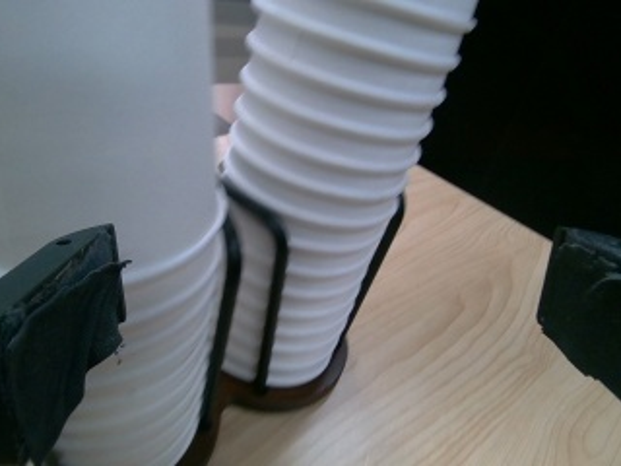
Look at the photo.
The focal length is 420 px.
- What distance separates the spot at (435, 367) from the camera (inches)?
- Approximately 11.8 inches.
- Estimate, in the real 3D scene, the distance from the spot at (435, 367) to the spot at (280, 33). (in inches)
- Approximately 9.6 inches.
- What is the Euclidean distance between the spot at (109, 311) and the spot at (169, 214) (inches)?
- Approximately 1.6 inches.
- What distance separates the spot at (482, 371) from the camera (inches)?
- Approximately 12.1 inches.
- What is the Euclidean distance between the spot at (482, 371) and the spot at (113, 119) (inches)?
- Approximately 11.7 inches.
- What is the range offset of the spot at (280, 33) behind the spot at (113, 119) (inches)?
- Approximately 2.3 inches.
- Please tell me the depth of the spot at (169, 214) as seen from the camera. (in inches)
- Approximately 4.5 inches.
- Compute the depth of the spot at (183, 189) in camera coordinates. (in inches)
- Approximately 4.6 inches.
